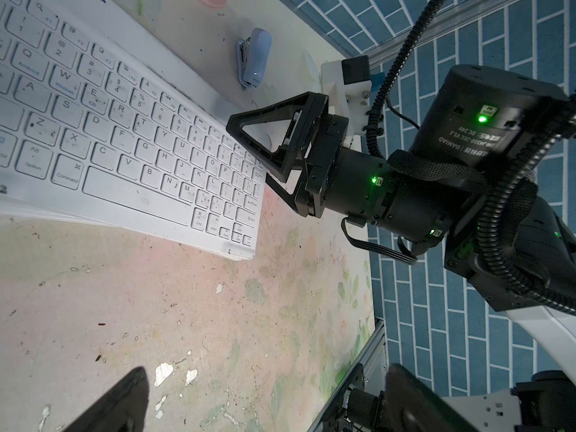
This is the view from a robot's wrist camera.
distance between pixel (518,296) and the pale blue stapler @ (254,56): 342 mm
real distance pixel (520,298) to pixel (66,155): 326 mm
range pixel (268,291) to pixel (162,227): 194 mm
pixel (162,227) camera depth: 209 mm
